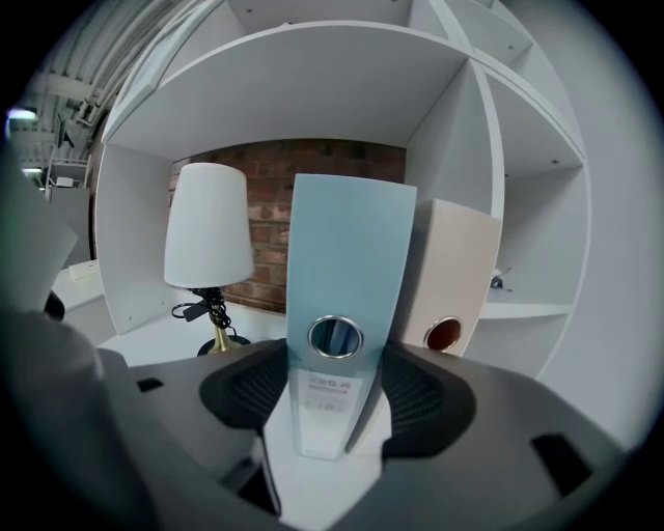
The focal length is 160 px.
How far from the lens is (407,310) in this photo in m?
0.088

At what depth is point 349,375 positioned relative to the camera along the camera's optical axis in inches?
3.48

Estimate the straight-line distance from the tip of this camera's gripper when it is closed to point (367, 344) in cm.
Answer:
3.7

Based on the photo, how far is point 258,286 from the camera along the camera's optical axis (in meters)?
0.446

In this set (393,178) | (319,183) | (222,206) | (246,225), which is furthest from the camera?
(393,178)

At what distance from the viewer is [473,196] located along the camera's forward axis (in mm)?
103

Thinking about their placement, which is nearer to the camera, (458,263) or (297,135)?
(458,263)

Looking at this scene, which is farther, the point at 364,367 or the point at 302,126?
the point at 302,126

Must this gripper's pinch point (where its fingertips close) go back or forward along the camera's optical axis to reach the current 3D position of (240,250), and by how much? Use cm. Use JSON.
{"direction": "forward", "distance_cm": 11.1}

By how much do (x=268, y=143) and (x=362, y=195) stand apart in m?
0.470

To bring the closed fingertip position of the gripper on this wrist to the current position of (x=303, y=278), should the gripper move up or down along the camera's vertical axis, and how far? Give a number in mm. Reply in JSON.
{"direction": "up", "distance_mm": 46}

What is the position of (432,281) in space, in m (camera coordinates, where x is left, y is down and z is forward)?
(-0.053, 0.009, 0.077)

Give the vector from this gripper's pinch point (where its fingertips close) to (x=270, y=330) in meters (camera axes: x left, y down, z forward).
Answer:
(0.164, 0.122, 0.274)

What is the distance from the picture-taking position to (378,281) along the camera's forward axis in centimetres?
7.5

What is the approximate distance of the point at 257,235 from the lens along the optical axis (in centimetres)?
41.4

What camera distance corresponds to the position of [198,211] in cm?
16.2

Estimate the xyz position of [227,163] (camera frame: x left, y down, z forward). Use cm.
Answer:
(32.9, -31.1, 37.6)

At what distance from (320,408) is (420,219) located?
0.151 m

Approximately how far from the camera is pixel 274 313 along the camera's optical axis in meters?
0.378

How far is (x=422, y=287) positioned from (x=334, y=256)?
50 millimetres

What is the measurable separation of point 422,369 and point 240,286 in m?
0.524

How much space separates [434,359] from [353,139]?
0.390m

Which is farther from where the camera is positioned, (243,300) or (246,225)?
(243,300)

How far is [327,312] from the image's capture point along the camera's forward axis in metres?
0.080

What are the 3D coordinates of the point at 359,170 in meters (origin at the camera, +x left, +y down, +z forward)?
(-0.062, -0.238, 0.359)

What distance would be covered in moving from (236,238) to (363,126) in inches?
11.78

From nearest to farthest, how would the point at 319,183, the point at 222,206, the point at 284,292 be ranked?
1. the point at 319,183
2. the point at 222,206
3. the point at 284,292
